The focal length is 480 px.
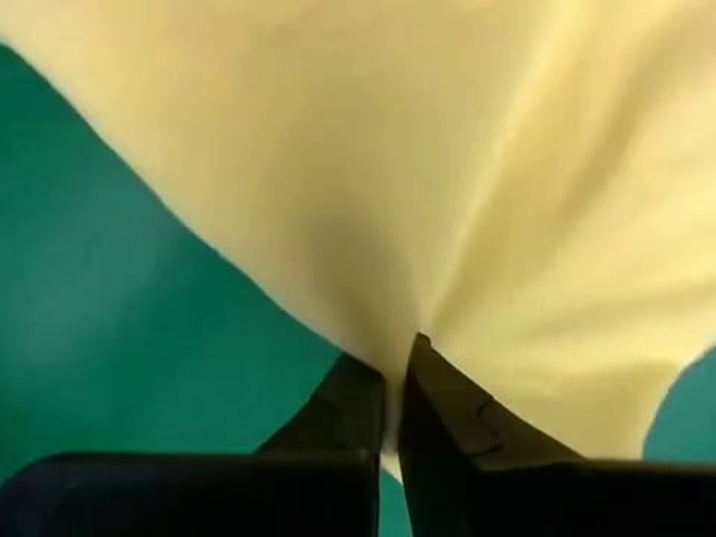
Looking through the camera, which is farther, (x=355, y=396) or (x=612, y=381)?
(x=612, y=381)

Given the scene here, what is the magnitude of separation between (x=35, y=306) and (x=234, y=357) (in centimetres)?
6.5

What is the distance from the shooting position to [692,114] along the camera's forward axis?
132 millimetres

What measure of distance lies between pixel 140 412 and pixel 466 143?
0.14 m

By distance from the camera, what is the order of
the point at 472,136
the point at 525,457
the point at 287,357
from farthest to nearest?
the point at 287,357 → the point at 472,136 → the point at 525,457

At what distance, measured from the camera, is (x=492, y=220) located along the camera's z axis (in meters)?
0.14

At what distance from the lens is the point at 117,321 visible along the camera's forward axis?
0.490 feet

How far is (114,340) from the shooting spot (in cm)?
15.1

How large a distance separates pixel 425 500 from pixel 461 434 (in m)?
0.02

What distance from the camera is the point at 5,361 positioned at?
0.15 metres

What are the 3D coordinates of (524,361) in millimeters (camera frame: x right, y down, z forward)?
(52, 29, 155)

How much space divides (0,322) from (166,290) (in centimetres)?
5.7

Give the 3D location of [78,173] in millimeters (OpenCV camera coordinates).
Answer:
(-81, -27, 134)

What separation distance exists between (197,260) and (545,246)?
4.02 inches

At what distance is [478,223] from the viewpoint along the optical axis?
0.445ft

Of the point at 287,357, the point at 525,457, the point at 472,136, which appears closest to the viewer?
the point at 525,457

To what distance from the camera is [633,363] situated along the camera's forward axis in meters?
0.16

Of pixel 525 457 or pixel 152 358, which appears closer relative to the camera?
pixel 525 457

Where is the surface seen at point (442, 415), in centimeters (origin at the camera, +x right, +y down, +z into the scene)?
(1.2, 2.1, 6.8)

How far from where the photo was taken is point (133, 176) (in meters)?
0.14

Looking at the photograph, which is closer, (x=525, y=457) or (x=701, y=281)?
(x=525, y=457)

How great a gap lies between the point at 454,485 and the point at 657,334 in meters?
0.13

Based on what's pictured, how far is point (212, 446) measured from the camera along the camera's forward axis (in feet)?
0.55
